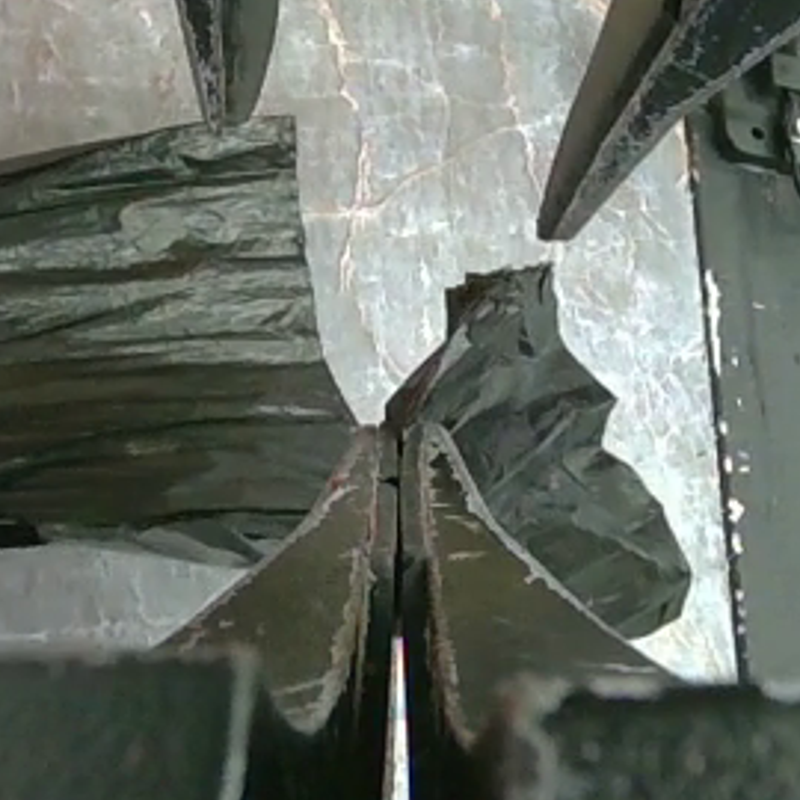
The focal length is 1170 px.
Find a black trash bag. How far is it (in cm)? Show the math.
Location: (137, 392)
Opposite edges: (108, 143), (158, 551)
Size in the image = sqrt((158 - 108)^2 + (551 - 143)^2) = 411 px
True size ≈ 13.3 cm
Depth = focal length * true size / size in the image = 1170 * 13.3 / 411 = 37.9 cm
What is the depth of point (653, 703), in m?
0.034
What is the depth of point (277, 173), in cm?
39.6
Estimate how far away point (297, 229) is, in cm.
39.2
